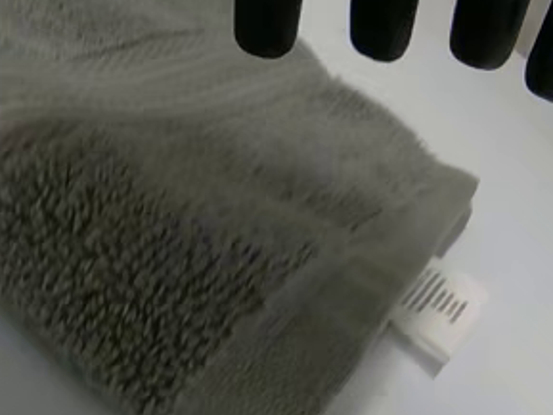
- quick check: point (508,370) or point (400,92) closer to cam? Use a full sentence.
- When point (508,370) and point (400,92) are compared by distance to the camera, the closer is point (508,370).
- Camera-to-point (479,276) range in inches? Use a full sentence.
- Point (479,276) is at a depth of 13.4 inches.
- Please report the distance between the lens and point (542,220). In inches, please. Use a full sentence.
- Measured from the camera, point (542,220) is 16.5 inches away.
- Say which is nearer to the lens: point (452,102) or point (550,337). Use a full sentence.
- Point (452,102) and point (550,337) differ in depth, and the closer of them is point (550,337).
- What distance separates point (508,370) from point (479,276) in inches? Use a full sentence.
- From point (508,370) to point (479,276) it is 2.0 inches.
- how far is it point (550,337) to point (452,102)
In inches, please. Use a full sentence.
- Measured in 3D, the distance from point (550,337) to point (452,102) is 7.1 inches.
